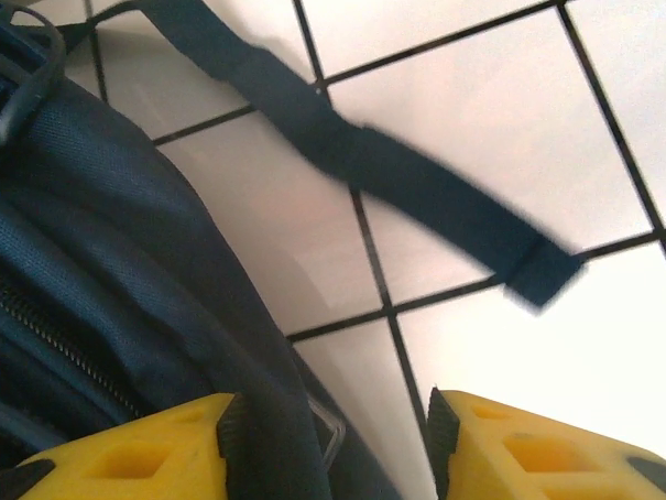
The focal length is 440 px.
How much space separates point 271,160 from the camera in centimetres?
18.4

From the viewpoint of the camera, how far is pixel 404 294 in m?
0.165

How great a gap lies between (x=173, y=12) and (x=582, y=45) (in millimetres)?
175

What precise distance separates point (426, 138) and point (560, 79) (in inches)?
2.19

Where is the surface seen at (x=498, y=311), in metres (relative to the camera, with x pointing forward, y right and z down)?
(0.159, 0.060, 0.022)

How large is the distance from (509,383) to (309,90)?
5.44 inches

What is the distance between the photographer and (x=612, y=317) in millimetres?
152

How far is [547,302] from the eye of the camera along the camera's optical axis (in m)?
0.155

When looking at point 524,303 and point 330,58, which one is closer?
point 524,303

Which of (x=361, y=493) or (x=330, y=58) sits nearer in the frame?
(x=361, y=493)

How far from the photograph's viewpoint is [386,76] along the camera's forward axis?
18.1cm

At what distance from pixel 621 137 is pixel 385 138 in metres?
0.087

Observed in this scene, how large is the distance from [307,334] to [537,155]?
111mm

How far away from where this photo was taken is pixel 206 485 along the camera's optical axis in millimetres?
71

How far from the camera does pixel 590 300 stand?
0.154m

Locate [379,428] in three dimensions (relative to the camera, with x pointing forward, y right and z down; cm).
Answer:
(15.8, 1.7, 6.6)

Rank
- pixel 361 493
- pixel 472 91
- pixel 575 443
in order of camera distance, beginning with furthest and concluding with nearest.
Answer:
pixel 472 91 > pixel 361 493 > pixel 575 443

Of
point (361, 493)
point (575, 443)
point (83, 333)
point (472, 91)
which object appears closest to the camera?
point (575, 443)

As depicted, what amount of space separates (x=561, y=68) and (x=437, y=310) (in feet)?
0.347

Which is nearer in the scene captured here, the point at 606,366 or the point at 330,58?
the point at 606,366

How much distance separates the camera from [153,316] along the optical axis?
113 mm

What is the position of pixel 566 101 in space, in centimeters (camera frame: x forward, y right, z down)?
(16.8, 9.0, -5.7)

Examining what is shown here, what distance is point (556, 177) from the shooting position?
0.163 m
